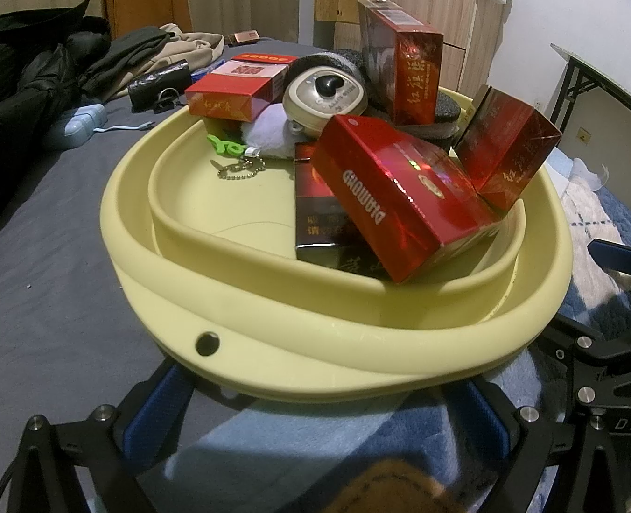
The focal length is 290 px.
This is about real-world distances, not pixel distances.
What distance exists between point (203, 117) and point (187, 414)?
7.13 inches

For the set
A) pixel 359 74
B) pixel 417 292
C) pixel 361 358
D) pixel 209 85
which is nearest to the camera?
pixel 361 358

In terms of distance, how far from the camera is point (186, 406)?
0.09 meters

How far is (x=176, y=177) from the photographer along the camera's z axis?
15.7cm

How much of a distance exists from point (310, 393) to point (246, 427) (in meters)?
0.04

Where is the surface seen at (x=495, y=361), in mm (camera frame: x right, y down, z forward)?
(57, 32, 73)

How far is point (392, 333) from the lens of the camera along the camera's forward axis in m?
0.07

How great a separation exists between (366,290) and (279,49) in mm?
515

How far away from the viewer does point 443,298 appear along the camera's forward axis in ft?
0.30

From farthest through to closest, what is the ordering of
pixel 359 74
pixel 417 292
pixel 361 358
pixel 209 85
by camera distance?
pixel 209 85
pixel 359 74
pixel 417 292
pixel 361 358

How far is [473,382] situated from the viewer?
0.254ft

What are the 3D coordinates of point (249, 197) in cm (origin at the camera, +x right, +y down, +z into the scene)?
(-3.8, -3.5, 16.2)

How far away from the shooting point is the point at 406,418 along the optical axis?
8.9 cm

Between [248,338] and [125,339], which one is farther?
[125,339]

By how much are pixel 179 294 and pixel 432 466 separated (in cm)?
10.4

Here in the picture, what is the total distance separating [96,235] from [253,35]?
0.52 m

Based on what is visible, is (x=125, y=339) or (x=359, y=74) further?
(x=359, y=74)

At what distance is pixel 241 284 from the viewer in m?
0.10

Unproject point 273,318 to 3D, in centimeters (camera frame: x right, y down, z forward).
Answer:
(-1.1, 1.6, 7.2)

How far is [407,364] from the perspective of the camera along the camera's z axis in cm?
6.8

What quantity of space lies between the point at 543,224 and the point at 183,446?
194 mm

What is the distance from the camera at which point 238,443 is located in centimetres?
8.2

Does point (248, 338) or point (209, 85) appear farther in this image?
point (209, 85)
